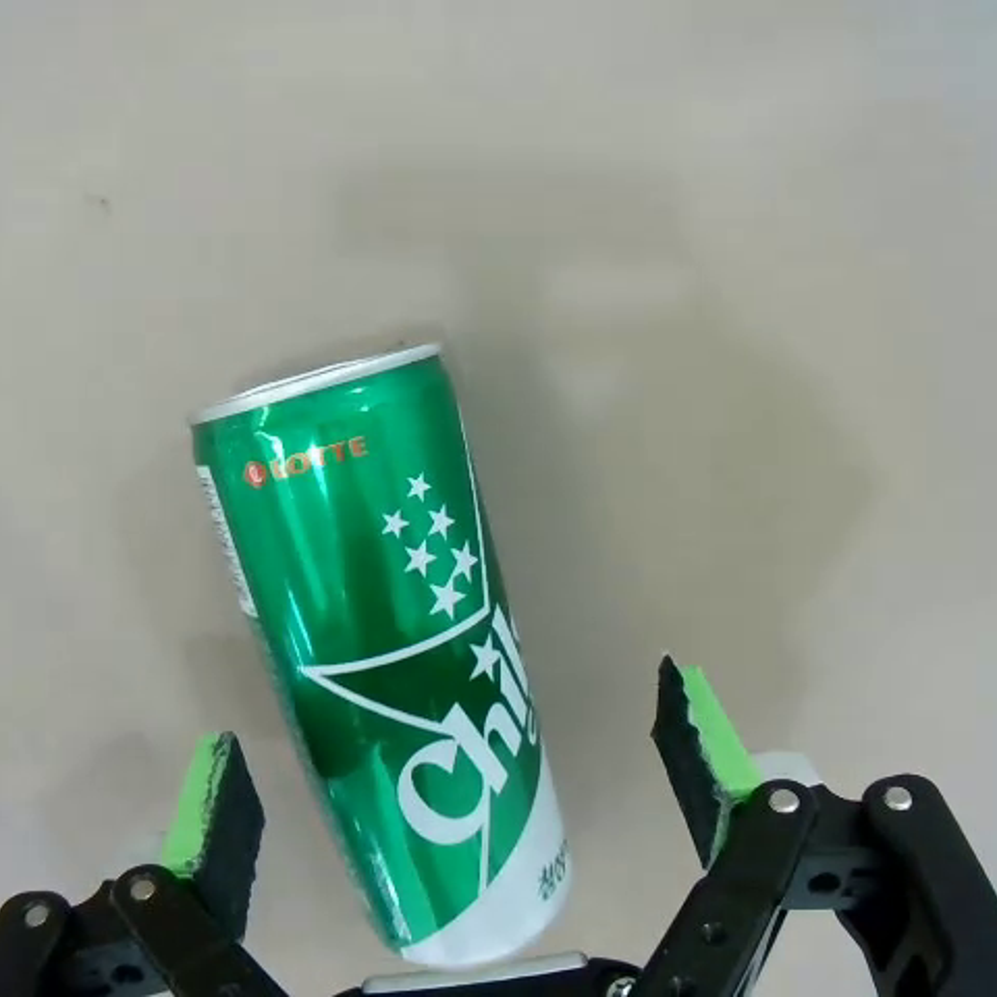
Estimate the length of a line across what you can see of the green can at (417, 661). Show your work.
Actual size ≈ 4.6 cm
Edge pixels: (281, 698), (516, 636)
Size in the image = √((516 - 281)² + (698 - 636)²) = 243 px
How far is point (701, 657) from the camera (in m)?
0.179
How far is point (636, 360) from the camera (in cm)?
16.3
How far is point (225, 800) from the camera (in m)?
0.129
